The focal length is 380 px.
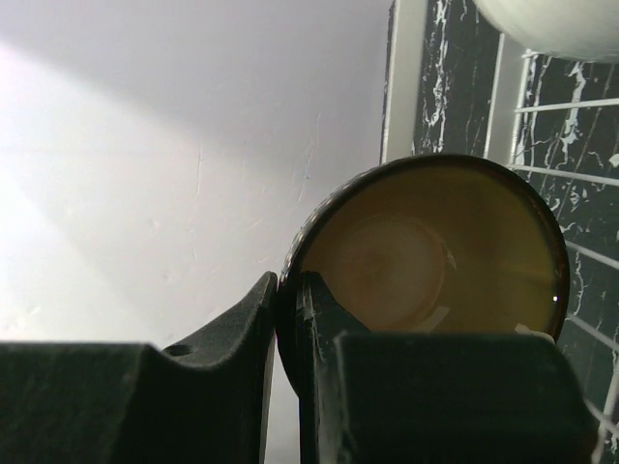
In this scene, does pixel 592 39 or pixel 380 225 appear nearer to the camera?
pixel 592 39

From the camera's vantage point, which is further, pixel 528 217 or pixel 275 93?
pixel 275 93

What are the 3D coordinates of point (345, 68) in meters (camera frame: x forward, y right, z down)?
(0.656, 0.062, -0.290)

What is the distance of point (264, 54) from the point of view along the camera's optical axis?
2.120ft

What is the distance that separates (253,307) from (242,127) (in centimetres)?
62.4

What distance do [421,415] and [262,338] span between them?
68 mm

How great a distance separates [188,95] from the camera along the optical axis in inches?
25.99

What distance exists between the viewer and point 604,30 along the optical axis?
3.73 inches

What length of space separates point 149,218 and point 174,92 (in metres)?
0.236

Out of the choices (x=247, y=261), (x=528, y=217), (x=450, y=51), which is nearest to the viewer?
(x=528, y=217)

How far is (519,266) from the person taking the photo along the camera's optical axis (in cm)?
15.5

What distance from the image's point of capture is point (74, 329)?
0.777 m

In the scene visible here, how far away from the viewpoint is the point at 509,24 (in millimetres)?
119

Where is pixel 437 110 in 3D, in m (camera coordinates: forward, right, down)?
(0.408, 0.137, -0.135)

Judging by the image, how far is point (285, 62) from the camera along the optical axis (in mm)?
651

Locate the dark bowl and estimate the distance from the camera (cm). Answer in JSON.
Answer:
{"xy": [435, 251], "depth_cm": 16.5}

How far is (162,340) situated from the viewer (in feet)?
2.595

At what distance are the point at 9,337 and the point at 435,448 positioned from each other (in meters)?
0.998
